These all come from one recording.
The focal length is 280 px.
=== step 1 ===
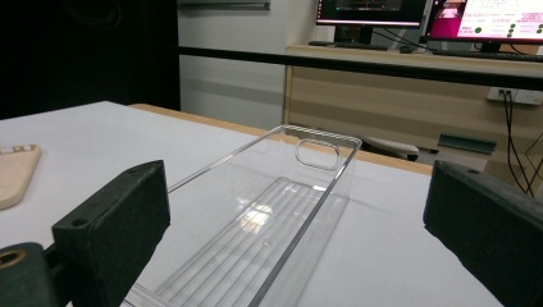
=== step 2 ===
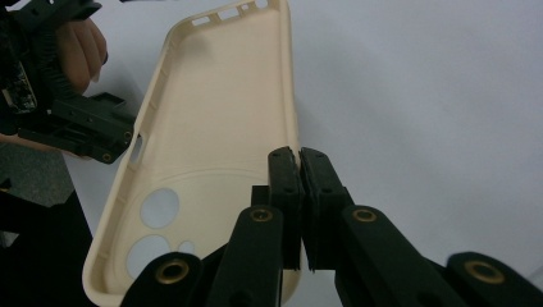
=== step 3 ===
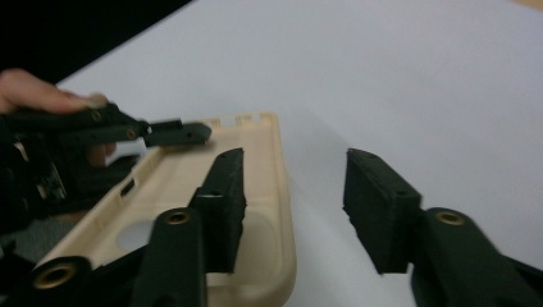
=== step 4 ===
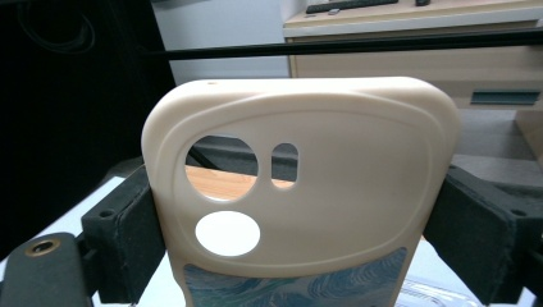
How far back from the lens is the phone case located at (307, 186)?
0.07 m, roughly.
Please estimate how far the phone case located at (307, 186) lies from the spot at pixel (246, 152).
The distance is about 1.78 m.
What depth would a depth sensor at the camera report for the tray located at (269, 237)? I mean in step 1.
Approximately 0.26 m.
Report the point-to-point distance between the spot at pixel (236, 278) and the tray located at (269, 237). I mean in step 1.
0.06 m or so.
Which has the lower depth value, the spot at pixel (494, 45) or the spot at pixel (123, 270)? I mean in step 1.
Going with the spot at pixel (123, 270).
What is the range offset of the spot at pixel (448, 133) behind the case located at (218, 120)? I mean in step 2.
It's 0.05 m farther away.
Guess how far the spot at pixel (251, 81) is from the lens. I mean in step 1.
Maybe 1.66 m.
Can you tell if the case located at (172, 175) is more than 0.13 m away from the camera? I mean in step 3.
yes
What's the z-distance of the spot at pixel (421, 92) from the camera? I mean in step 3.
Roughly 0.27 m from the viewpoint.
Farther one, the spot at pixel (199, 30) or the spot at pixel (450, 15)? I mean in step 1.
Looks like the spot at pixel (199, 30).
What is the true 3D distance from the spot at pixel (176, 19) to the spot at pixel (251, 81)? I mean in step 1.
~0.52 m
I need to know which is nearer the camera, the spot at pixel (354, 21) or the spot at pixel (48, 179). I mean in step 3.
The spot at pixel (48, 179), I think.
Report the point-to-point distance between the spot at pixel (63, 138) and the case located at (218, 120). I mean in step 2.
Around 0.11 m, point to point.
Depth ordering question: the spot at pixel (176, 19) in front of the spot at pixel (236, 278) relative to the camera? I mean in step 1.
no
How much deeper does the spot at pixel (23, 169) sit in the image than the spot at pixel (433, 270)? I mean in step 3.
I'd say 0.11 m.
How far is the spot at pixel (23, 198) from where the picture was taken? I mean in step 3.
Approximately 0.17 m.
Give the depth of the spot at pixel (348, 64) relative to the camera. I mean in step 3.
0.32 m from the camera.
